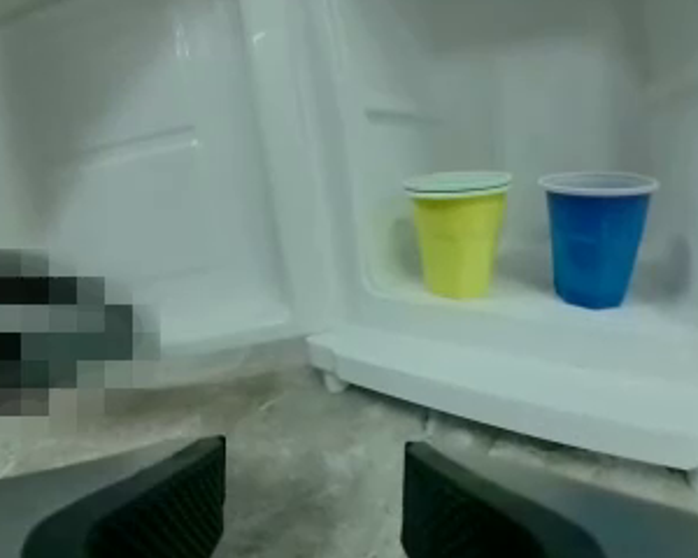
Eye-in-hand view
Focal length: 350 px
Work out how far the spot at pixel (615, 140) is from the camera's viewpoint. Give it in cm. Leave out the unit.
25.7
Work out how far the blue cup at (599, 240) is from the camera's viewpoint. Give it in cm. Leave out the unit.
18.3
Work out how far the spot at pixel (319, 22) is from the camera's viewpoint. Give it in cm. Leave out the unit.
21.2
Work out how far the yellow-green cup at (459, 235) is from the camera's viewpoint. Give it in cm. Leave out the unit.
22.6
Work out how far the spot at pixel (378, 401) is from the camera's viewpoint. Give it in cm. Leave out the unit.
27.3
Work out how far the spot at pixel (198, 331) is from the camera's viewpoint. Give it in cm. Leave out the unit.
28.4
